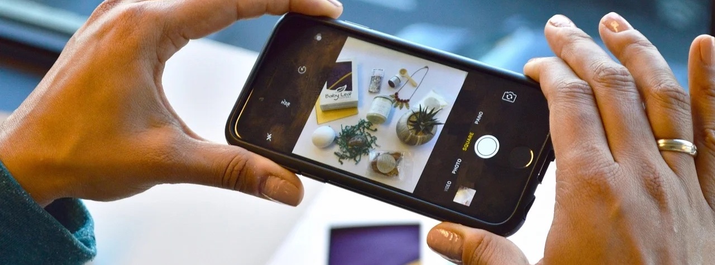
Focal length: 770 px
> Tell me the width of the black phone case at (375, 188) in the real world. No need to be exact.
The black phone case at (375, 188): about 3 inches.
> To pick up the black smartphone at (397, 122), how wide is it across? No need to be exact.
3 inches or so.
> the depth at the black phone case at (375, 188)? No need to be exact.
Depth: 13 inches.
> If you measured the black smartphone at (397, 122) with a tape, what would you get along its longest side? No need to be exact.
5 inches or so.
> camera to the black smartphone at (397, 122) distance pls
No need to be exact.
13 inches, roughly.
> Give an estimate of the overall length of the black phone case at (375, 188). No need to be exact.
My estimate is 5 inches.
